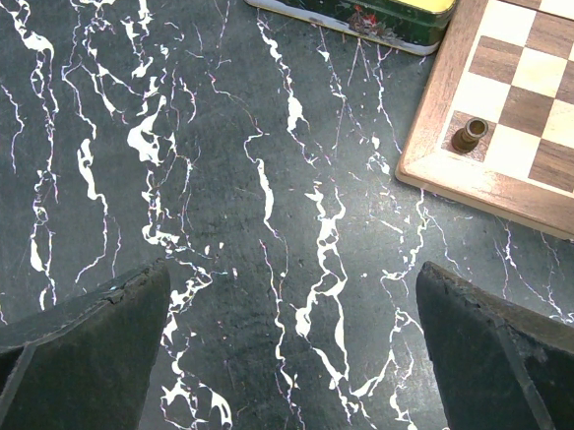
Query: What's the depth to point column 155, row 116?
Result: 35 cm
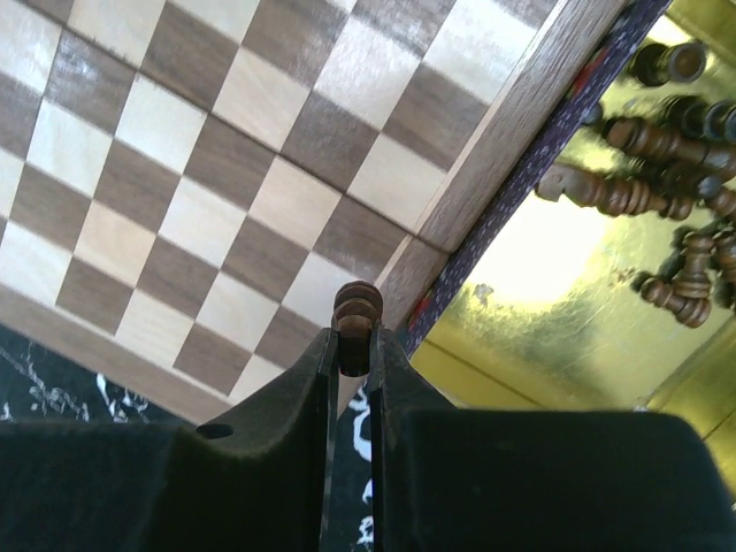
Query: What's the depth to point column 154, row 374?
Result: 25 cm
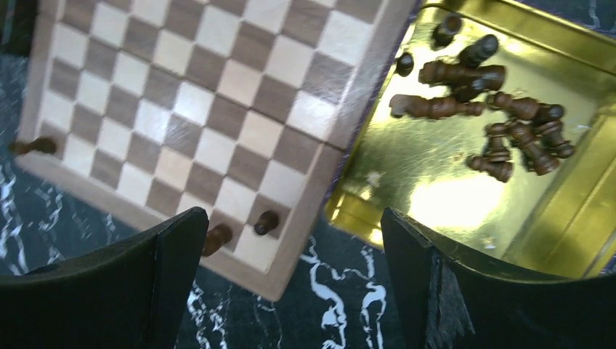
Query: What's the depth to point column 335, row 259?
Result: 28 cm
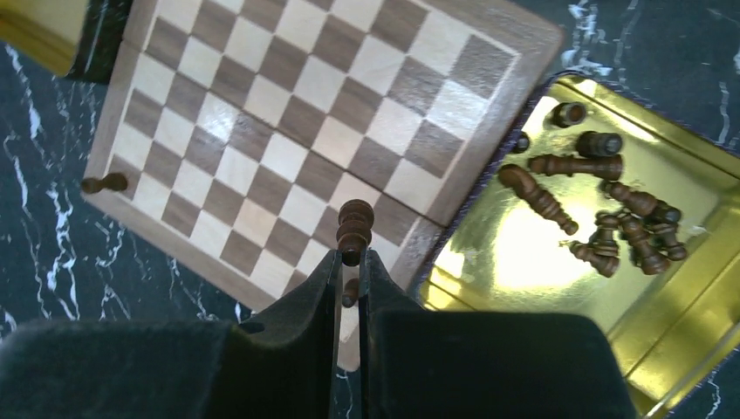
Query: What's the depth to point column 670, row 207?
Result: 23 cm
